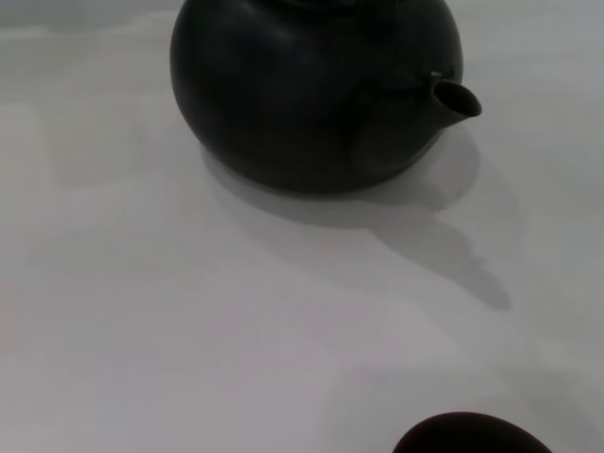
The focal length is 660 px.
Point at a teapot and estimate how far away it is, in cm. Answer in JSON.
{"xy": [317, 59], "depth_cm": 24.3}
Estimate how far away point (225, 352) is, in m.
0.228
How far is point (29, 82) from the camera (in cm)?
34.8
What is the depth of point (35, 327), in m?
0.231
